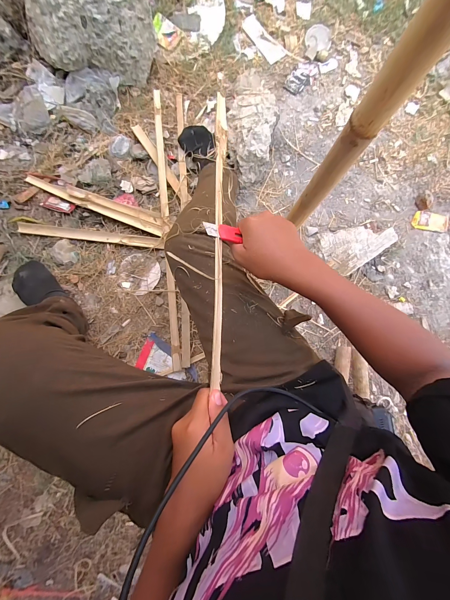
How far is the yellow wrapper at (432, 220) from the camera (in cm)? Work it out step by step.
Edges: (412, 219), (448, 224)
True span ≈ 12.5 cm
Apparent span = √((448 − 412)² + (224 − 219)²) = 36 px
Focal length ≈ 250 px
Depth = focal length × true span / apparent span = 250 × 12.5 / 36 = 86.8 cm
